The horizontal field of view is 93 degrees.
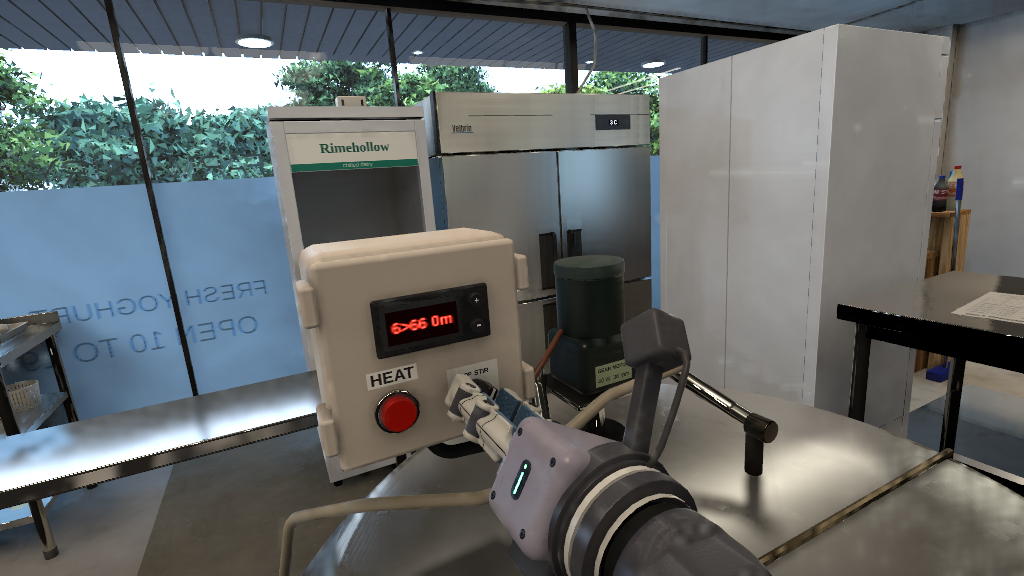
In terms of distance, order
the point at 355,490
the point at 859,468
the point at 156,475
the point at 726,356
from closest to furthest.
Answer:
the point at 859,468, the point at 726,356, the point at 355,490, the point at 156,475

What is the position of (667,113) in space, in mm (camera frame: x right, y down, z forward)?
(614, -689, 1934)

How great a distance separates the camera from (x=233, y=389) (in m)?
1.451

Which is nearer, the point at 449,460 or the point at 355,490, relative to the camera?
the point at 449,460

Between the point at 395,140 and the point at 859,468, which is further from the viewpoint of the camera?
the point at 395,140

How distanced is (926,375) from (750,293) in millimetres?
2115

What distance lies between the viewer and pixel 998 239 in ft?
14.317

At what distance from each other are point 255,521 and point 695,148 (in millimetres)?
2363

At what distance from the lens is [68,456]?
112.3 centimetres

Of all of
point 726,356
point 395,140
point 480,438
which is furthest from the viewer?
point 395,140

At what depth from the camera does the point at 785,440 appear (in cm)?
52.7

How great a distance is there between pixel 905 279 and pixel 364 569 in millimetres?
2008

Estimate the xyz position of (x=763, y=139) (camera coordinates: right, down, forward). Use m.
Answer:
(0.816, -0.482, 1.589)

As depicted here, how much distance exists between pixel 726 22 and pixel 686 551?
4439 mm

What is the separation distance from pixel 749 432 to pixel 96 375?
10.174ft

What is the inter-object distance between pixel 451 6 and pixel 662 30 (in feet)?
5.476

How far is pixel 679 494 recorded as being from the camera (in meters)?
0.212

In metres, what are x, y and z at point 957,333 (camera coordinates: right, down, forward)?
(1.021, 0.104, 1.122)

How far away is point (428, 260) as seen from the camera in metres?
0.348

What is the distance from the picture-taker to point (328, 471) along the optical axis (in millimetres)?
2222

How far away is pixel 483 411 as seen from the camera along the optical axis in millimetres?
295

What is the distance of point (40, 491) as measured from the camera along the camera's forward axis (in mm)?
1027

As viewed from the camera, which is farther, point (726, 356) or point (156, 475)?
point (156, 475)
